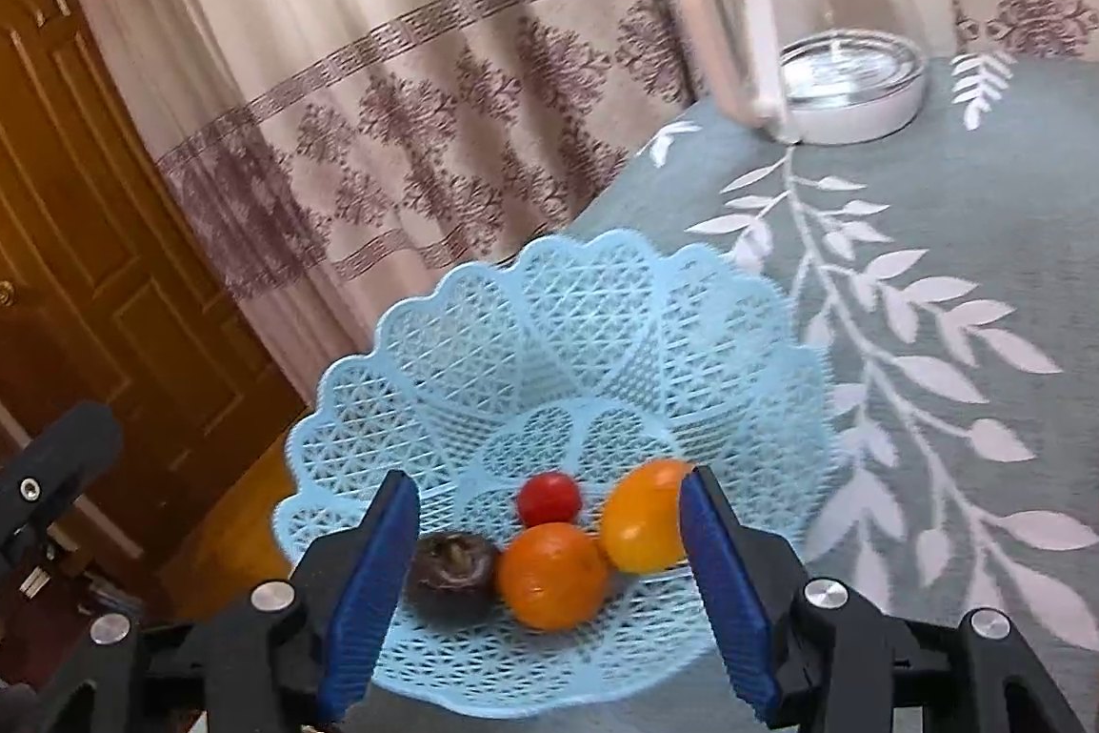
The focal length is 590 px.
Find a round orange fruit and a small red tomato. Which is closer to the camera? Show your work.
Round orange fruit: pixel (552, 577), depth ~ 18.3 cm
Small red tomato: pixel (550, 498), depth ~ 21.5 cm
Compare the depths: 18.3 < 21.5
Answer: round orange fruit
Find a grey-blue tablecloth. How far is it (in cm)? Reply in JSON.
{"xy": [984, 236], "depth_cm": 24.9}
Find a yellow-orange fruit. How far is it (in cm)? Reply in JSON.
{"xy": [643, 518], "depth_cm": 19.1}
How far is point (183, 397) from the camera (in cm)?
152.3
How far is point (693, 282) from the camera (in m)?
0.256
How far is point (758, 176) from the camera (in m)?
0.377
